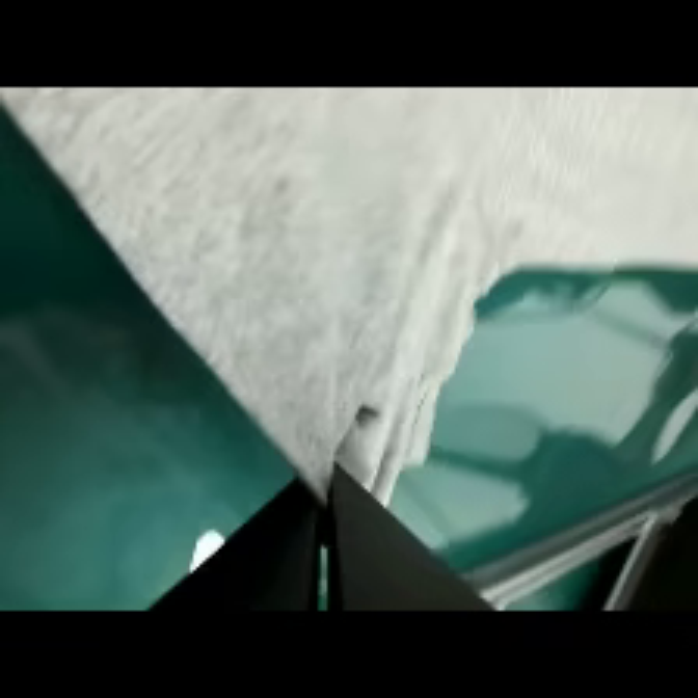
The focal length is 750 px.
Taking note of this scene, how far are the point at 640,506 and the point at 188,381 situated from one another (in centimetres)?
44.1

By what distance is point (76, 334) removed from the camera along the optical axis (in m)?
0.18

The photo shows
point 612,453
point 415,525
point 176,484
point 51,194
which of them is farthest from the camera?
point 612,453

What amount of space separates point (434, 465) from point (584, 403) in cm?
12.2

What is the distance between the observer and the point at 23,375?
17.9 cm

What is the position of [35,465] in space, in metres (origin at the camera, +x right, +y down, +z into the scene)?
(-0.074, 0.027, 0.192)

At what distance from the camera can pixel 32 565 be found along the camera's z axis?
8.11 inches

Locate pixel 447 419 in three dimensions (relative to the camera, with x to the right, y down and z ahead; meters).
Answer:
(0.051, 0.024, 0.315)

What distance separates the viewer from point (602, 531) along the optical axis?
1.670ft

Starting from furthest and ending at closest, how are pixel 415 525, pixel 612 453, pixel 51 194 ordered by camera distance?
pixel 612 453, pixel 415 525, pixel 51 194

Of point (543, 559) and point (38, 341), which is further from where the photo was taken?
point (543, 559)

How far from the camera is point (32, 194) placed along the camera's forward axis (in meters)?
0.16

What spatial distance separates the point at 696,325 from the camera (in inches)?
18.18

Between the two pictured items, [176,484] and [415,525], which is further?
[415,525]

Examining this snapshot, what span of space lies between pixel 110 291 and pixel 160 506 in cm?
7.6

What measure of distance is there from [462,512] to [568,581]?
20.0 centimetres

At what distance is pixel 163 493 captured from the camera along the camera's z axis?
0.23m

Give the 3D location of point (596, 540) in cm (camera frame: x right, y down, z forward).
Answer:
(18.3, 12.1, 50.5)

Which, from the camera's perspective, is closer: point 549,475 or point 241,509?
point 241,509

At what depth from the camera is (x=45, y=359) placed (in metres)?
0.18

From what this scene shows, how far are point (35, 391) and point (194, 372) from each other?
46mm

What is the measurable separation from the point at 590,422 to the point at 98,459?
303 mm

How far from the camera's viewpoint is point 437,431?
0.32m
